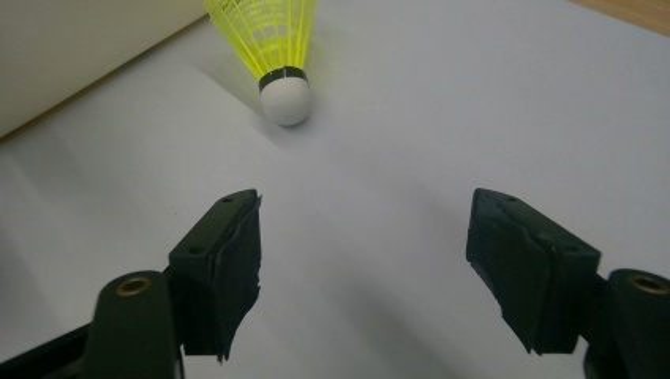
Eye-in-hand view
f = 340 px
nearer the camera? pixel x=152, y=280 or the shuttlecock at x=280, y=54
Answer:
Pixel x=152, y=280.
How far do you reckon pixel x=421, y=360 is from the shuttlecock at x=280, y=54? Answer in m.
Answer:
0.157m.
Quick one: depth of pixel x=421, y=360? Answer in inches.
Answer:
5.2in.
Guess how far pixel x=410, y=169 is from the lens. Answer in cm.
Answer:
17.5cm.
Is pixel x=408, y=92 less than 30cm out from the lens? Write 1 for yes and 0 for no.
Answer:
1
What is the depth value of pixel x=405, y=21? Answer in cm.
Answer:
23.3cm.
